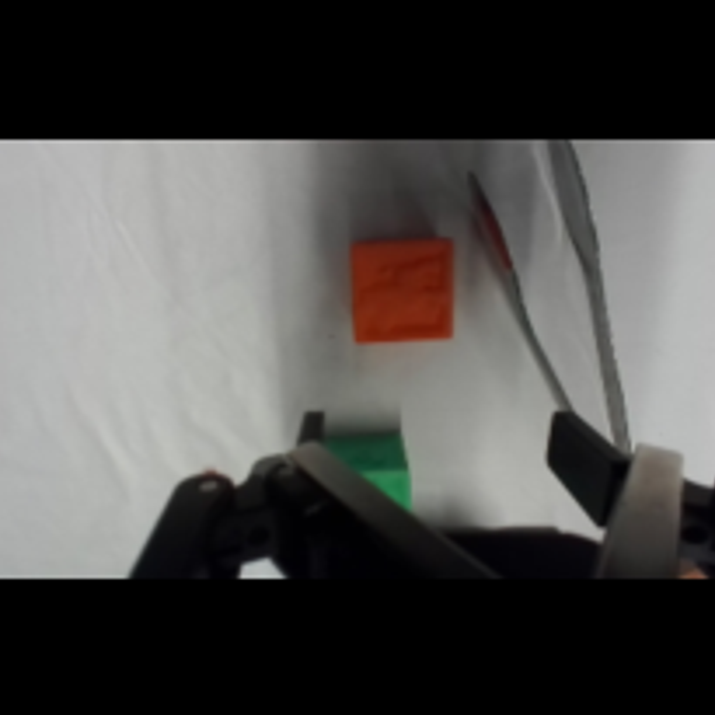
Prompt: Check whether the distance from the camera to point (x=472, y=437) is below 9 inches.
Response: no

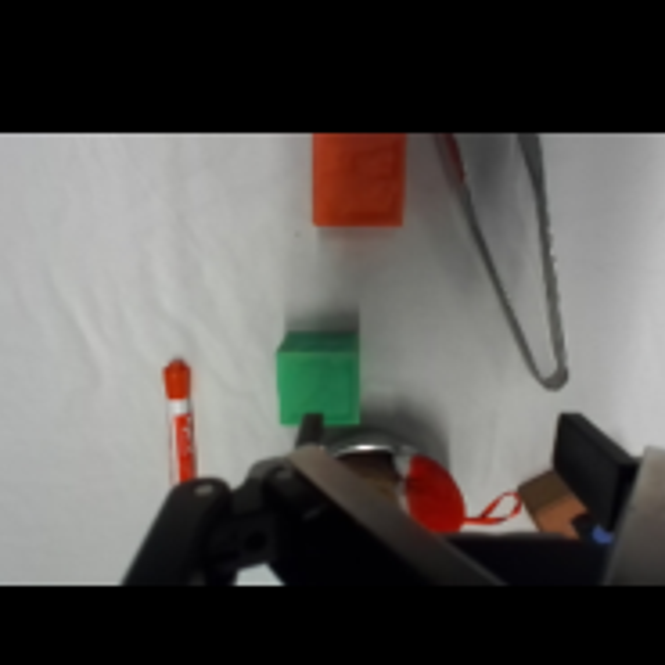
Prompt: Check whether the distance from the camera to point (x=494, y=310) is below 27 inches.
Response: yes

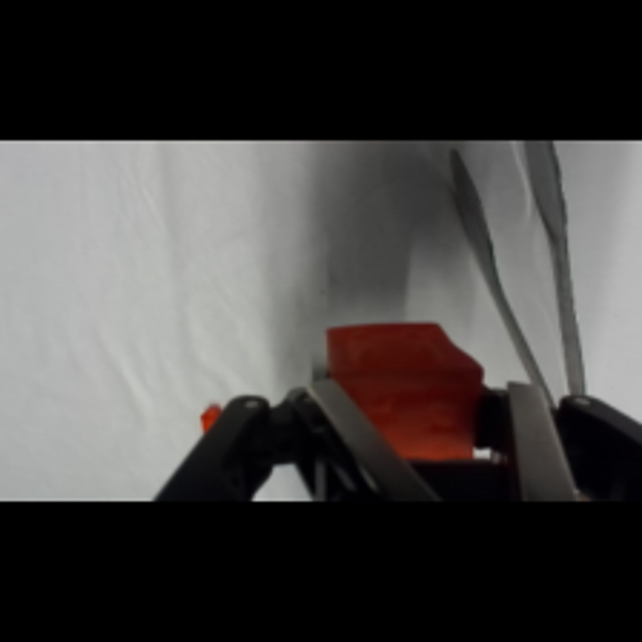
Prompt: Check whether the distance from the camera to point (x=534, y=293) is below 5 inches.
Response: no

